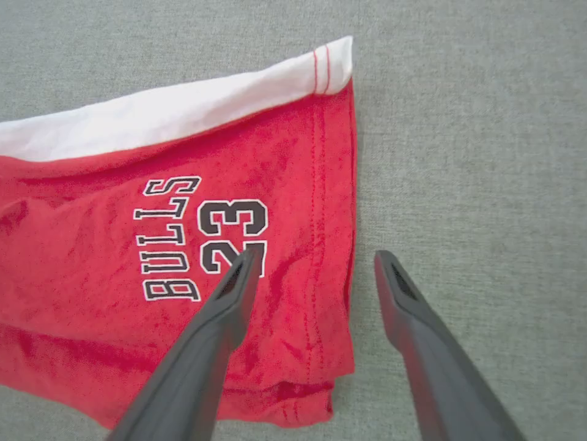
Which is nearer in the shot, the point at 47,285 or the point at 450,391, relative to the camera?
the point at 450,391

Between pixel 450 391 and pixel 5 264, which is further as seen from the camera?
pixel 5 264

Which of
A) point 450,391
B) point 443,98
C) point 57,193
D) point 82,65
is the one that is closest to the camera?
point 450,391

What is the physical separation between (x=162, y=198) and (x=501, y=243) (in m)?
0.159

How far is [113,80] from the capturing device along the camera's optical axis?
0.200 meters

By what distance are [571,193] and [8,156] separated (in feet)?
0.960

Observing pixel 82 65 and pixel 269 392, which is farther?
pixel 82 65

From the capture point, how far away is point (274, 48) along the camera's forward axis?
0.182 metres

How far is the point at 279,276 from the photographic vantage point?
13.8 centimetres

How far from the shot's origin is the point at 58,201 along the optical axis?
0.554 feet

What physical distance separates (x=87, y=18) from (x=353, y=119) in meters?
0.220

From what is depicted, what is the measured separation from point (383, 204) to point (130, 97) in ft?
0.466

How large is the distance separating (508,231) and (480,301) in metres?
0.034

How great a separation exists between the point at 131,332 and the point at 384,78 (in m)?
0.179

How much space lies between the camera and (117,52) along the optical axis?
20.8 centimetres

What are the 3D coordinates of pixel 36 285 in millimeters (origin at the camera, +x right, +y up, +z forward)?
(-129, -32, 154)

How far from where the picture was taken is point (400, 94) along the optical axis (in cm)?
15.6

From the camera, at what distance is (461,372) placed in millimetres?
58

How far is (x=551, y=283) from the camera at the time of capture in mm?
115

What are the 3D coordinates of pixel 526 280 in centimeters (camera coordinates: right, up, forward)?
(9.9, -2.5, 11.7)

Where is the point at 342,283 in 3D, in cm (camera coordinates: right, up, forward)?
(2.1, -2.8, 12.9)

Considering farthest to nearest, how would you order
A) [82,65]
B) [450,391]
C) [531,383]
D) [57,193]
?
[82,65], [57,193], [531,383], [450,391]

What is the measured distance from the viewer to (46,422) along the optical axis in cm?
14.6
